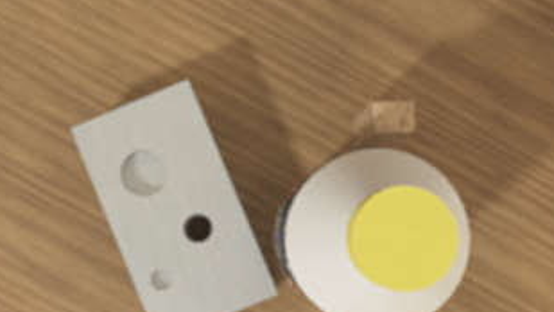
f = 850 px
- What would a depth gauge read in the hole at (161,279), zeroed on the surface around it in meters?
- 0.004 m
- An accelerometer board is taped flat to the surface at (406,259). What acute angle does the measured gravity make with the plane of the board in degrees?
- 90 deg
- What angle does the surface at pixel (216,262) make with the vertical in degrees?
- 90 deg
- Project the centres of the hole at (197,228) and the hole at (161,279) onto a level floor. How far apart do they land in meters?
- 0.026 m
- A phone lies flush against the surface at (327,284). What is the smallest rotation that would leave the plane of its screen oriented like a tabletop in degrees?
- 59 deg
